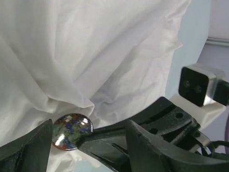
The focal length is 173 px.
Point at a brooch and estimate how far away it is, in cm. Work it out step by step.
Pixel: (72, 131)
Edge pixels: (54, 147), (84, 115)
Apparent span = √((84 - 54)² + (147 - 115)²) = 44 px
Physical span ≈ 4.3 cm
Distance from the camera = focal length × physical span / apparent span = 173 × 4.3 / 44 = 16.9 cm
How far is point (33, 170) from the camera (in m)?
0.097
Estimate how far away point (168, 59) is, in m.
0.444
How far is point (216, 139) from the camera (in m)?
0.754
